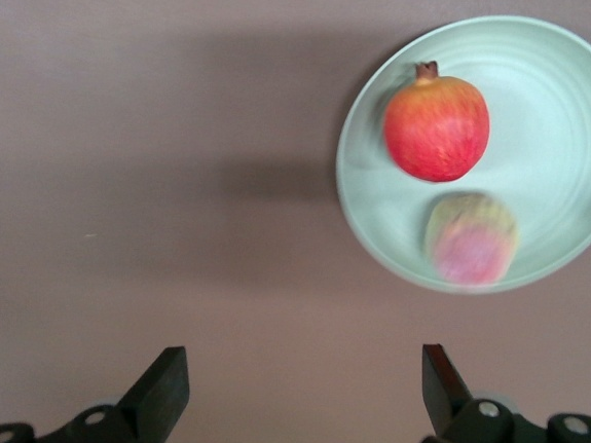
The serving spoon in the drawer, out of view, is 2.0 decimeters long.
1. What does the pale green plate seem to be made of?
Glazed ceramic or plastic
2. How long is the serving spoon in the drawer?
2.0 decimeters
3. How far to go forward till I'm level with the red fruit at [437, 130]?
Roughly 4.5 inches.
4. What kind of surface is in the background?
A plain brownish-pink tabletop
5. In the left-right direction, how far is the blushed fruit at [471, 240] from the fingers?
4.6 inches right.
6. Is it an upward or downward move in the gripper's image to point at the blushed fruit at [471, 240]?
Up.
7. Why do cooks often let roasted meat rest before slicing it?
Resting helps the meat hold on to its juices when it is cut.
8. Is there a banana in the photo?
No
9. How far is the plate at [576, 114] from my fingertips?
Roughly 10.9 inches.
